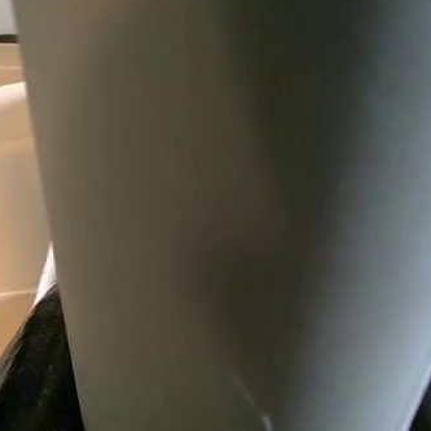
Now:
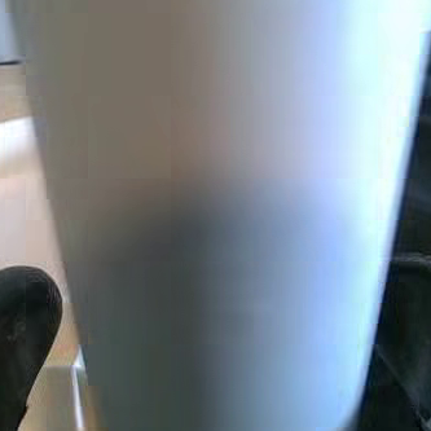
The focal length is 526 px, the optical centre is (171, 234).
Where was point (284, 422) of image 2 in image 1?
[400, 334]
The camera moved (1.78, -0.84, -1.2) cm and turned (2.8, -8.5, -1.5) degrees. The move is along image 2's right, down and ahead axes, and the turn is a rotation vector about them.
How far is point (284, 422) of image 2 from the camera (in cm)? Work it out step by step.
Match in image 1: (400, 334)
Lens distortion: small
Without the rotation = (400, 334) rotated by (-2.8, 8.5, 1.5) degrees = (500, 378)
Parallax in x = 500 - 284 = 216 px
Pixels from centre = 500 - 171 = 329 px
Depth = (focal length * move right - pixels from centre * move ahead) / parallax = (526 * 1.78 - 329 * (-1.2)) / 216 = (936.28 - (-394.8)) / 216 = 1331.08 / 216 = 6.2 cm
